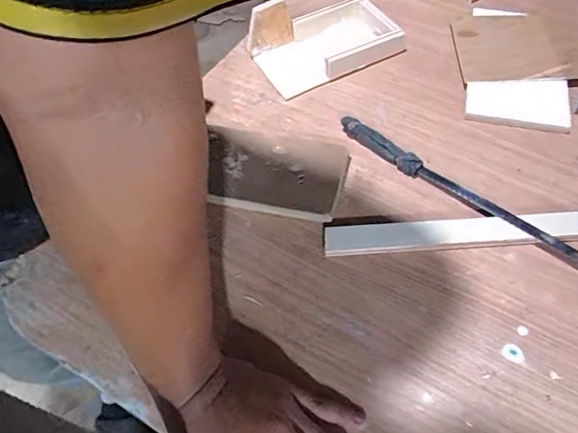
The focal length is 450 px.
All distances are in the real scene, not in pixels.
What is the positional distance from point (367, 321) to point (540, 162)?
0.924ft

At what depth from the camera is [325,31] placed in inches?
24.15

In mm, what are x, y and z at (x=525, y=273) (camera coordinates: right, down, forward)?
(234, 56, 420)

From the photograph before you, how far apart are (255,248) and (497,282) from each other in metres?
0.243

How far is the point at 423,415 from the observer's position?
368mm

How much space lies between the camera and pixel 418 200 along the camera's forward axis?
477mm

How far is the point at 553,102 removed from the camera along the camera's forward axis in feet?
1.656

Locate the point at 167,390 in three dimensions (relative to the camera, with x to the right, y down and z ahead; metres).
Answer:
(-0.082, 0.120, 0.326)

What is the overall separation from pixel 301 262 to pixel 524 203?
0.250 metres

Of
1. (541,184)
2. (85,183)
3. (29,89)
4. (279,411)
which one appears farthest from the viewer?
(541,184)

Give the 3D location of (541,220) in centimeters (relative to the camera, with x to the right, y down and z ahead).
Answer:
(26.0, 0.5, 43.4)

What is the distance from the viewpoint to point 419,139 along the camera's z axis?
516 mm

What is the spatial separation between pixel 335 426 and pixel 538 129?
406 mm

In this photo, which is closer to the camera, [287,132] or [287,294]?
[287,294]

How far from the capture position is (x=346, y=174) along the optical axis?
0.498 metres

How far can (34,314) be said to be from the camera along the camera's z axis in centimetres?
45.3

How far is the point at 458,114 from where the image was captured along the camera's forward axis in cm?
52.4

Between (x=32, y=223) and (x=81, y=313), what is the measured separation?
0.305 ft

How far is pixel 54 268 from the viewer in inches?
18.81

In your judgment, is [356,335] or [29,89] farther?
[356,335]

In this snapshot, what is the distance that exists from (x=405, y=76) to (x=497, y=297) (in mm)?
325

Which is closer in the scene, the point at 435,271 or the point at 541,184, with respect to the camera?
the point at 435,271

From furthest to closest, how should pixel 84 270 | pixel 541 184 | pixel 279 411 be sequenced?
pixel 541 184
pixel 279 411
pixel 84 270
